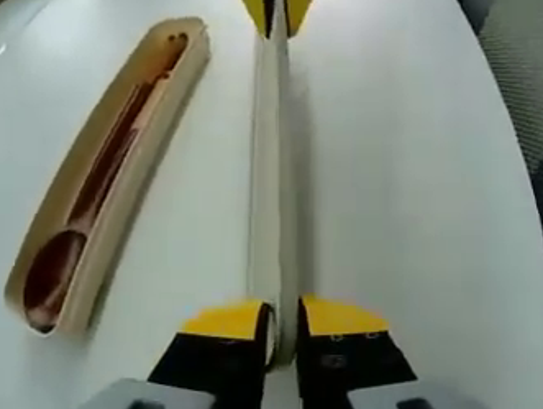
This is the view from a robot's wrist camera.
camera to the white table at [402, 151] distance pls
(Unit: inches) About 7.0 inches.
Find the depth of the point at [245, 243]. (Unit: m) It's about 0.169 meters away.
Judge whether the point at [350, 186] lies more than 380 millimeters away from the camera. no
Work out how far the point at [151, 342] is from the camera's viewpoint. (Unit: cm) Estimated at 15.2 centimeters.
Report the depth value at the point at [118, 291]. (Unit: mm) It's 167 millimeters away.
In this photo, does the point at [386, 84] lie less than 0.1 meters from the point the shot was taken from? no
